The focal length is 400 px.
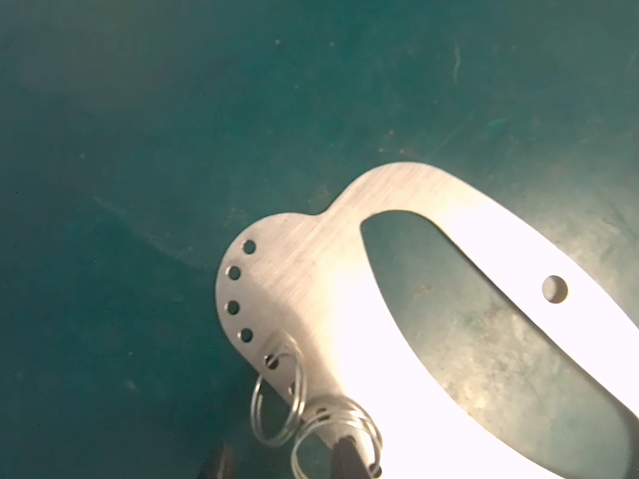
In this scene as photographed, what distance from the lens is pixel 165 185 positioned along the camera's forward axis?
0.381 feet

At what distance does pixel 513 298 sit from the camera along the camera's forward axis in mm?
123

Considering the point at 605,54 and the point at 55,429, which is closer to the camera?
the point at 55,429

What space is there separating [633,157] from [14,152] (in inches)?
7.37

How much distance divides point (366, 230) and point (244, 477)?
0.248 feet

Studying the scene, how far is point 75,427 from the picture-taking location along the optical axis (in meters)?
0.109

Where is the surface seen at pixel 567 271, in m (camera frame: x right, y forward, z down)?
(0.071, 0.125, 0.009)

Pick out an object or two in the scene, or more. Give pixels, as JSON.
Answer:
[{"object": "keyring", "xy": [300, 400]}, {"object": "small rings", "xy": [336, 420]}]

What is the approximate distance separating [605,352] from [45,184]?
17.2 cm

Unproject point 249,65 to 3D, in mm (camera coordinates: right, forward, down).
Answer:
(-22, 121, -50)

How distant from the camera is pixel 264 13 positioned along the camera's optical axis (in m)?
0.122

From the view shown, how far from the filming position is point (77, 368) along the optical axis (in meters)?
0.110

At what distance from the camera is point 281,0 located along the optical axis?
0.123 meters

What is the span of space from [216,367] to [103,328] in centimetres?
3.5

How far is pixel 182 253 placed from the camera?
115 millimetres

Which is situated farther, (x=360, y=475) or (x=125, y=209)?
(x=125, y=209)

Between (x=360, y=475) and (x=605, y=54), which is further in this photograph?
(x=605, y=54)

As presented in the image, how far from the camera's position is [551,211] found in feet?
0.415
